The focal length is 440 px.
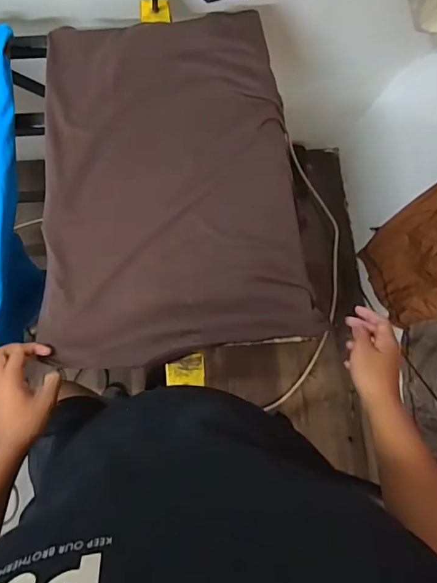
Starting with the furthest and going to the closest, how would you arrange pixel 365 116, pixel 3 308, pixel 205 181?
pixel 365 116 > pixel 205 181 > pixel 3 308

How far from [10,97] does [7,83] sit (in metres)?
0.03

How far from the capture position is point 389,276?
53.14 inches

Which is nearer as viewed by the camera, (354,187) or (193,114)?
(193,114)

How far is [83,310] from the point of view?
0.67 m

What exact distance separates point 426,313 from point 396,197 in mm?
342

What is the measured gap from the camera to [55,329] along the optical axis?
2.142 feet

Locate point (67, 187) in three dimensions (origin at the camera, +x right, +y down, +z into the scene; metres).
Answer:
(-0.253, -0.176, 0.675)

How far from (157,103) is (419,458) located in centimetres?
61.6

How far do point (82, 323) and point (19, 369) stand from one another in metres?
0.12

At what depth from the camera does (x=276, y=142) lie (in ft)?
2.40

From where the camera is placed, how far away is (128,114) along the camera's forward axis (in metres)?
0.70

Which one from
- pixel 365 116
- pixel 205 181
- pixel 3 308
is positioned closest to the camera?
pixel 3 308

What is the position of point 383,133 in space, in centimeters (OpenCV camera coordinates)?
(48.9, -49.9, 135.5)

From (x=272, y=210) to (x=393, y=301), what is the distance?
2.516 ft

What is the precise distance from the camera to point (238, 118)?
715 millimetres

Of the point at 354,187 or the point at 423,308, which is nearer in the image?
the point at 423,308

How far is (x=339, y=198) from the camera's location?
165.6cm

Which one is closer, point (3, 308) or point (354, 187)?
point (3, 308)

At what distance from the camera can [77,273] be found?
26.28 inches

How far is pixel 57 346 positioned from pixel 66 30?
59.7 centimetres

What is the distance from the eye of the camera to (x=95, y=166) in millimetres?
694

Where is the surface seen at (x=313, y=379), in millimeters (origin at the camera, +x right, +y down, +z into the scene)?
(289, 265, 1531)
